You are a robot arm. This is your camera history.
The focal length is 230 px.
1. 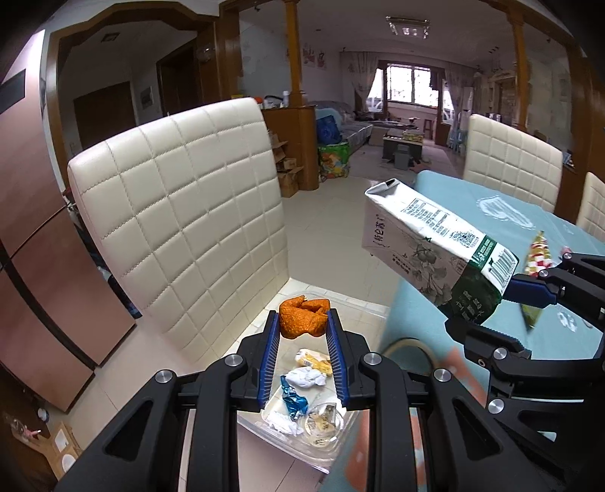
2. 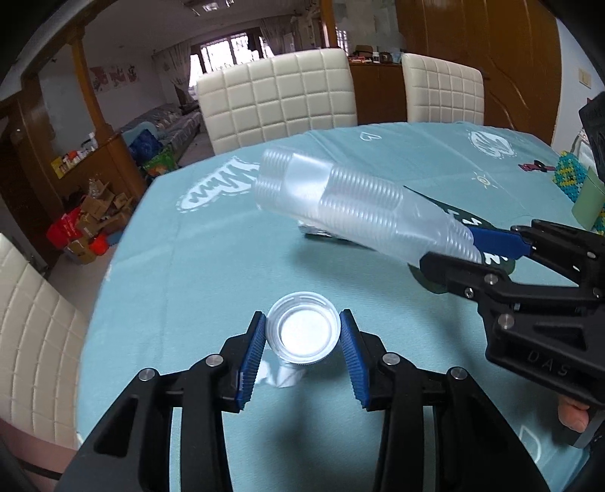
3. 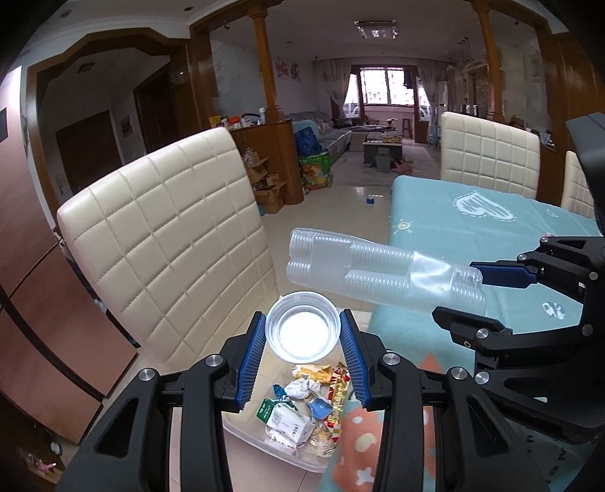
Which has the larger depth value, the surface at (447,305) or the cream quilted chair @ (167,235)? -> cream quilted chair @ (167,235)
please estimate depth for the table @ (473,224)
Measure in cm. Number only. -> 35.4
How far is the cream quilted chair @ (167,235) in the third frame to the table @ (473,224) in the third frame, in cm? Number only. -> 55.8
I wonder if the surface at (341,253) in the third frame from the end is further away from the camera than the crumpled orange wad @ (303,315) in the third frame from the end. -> Yes
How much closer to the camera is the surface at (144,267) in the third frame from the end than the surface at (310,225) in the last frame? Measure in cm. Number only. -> 170.3
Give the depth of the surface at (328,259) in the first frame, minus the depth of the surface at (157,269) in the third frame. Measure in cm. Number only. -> 113.9
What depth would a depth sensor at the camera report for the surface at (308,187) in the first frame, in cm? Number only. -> 230.8
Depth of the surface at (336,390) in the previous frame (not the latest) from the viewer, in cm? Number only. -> 14.1
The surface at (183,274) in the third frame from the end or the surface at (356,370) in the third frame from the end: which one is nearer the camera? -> surface at (356,370) in the third frame from the end
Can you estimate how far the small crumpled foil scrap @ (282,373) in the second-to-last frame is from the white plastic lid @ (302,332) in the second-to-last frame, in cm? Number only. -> 5.3
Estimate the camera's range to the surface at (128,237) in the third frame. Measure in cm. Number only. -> 28.2
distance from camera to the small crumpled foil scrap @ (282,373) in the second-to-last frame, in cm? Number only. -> 15.5
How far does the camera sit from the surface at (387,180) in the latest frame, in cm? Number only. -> 268.0
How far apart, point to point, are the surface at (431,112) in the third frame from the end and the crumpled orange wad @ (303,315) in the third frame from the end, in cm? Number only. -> 623.0
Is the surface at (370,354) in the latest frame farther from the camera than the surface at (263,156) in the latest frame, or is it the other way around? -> surface at (263,156) in the latest frame
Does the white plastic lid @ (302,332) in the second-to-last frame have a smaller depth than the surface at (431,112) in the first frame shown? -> Yes
